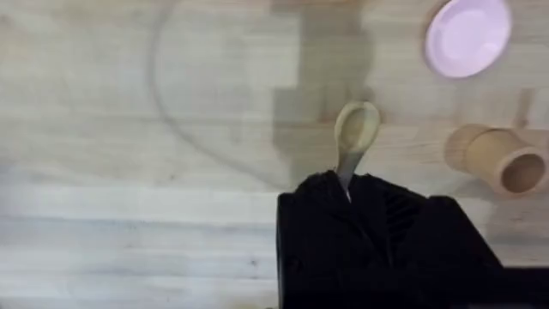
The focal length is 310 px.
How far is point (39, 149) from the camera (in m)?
0.374
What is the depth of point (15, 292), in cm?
45.7
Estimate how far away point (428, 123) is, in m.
0.357
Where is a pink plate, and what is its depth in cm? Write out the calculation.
Position in the image: (469, 28)
Opposite edges: (426, 39), (508, 39)
Apparent span = 508 − 426 = 82 px
Physical span ≈ 8.1 cm
Distance = focal length × physical span / apparent span = 310 × 8.1 / 82 = 30.6 cm
